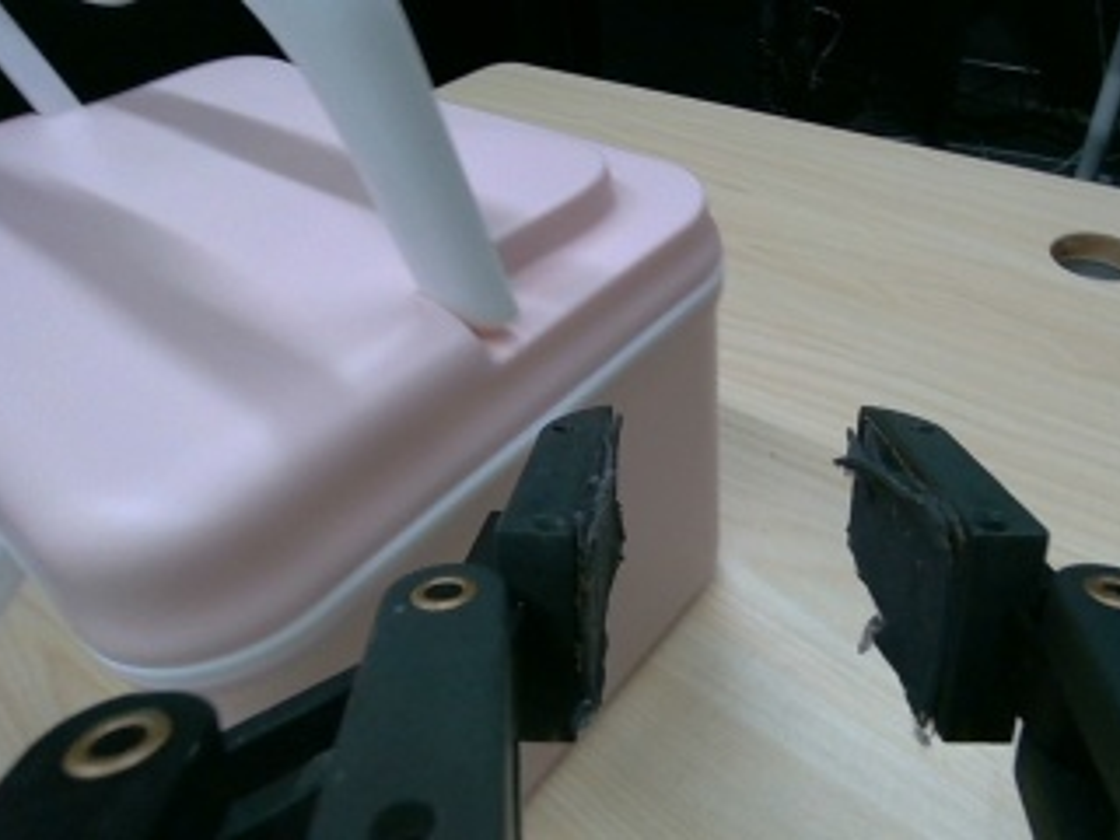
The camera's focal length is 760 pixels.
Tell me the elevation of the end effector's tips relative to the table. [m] 0.149 m.
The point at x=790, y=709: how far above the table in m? 0.000 m.
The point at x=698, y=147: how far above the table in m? 0.000 m.
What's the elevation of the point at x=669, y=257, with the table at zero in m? 0.140 m.
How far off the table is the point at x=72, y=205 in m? 0.156 m.
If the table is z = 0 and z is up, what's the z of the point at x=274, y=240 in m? 0.155 m.
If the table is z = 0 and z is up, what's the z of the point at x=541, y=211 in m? 0.155 m.
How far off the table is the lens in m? 0.232 m.
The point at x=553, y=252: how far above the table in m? 0.147 m.
